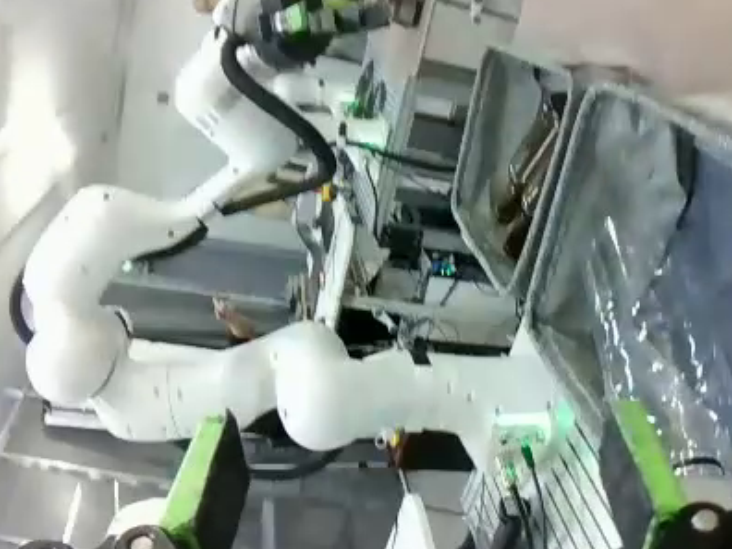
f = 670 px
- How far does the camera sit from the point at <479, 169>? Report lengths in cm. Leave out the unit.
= 85.0
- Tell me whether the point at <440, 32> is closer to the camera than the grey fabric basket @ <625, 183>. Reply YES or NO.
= NO.
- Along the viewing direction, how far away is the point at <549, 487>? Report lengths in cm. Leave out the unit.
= 88.8
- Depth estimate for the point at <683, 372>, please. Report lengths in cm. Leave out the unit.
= 46.7
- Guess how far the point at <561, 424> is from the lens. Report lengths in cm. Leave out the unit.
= 88.7
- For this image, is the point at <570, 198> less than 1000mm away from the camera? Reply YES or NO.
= YES.
